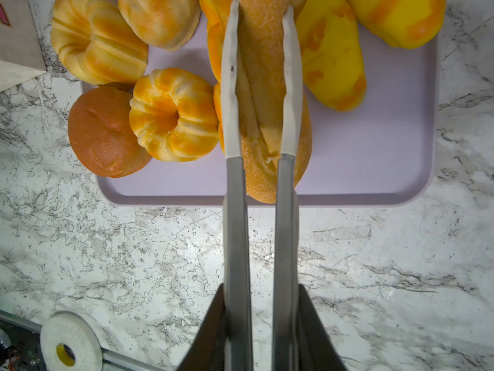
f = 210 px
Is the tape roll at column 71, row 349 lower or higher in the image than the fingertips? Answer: The tape roll at column 71, row 349 is lower in the image.
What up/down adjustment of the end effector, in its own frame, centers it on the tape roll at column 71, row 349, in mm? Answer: You'd move 291 mm down.
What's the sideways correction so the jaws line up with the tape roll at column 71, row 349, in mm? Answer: About 308 mm left.
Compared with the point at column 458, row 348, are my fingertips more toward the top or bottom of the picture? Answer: The fingertips are nearer the top of the picture than the point at column 458, row 348.
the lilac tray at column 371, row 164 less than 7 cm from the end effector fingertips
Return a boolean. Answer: false
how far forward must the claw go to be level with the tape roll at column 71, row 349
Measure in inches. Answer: It's 4.8 in.
